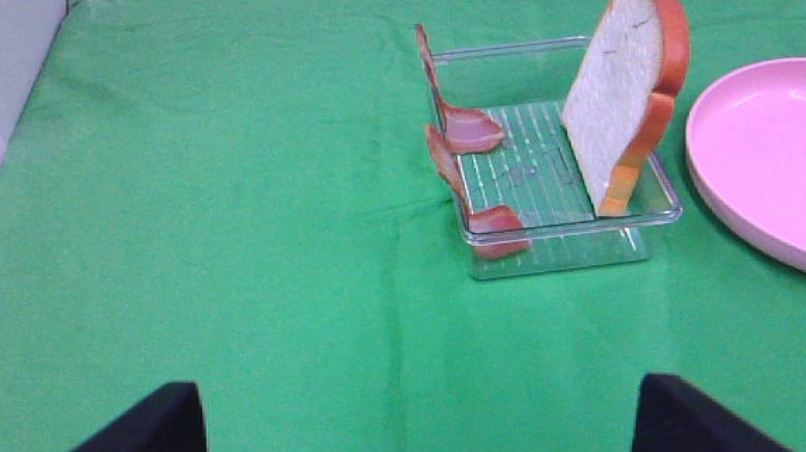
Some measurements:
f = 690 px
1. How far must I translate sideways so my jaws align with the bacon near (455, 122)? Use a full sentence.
For the fingers to line up with the bacon near (455, 122), the hand should shift 1.4 inches to the right.
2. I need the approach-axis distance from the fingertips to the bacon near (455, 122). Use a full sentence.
The remaining forward travel before the fingers are even with the bacon near (455, 122) is 17.2 inches.
